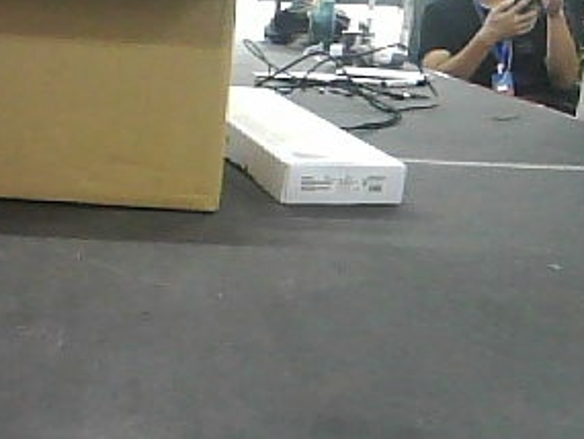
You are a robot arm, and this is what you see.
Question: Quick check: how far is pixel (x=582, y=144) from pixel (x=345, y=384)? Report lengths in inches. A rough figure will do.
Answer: 43 inches

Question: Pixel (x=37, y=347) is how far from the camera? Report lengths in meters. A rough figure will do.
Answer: 0.65 meters

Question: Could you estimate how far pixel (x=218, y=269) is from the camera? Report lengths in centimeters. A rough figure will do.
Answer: 85 centimeters

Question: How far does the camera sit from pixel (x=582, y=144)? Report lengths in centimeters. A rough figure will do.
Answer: 165 centimeters

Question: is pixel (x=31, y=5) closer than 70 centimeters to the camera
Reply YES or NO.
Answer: NO

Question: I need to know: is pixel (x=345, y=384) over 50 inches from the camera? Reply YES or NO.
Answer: NO

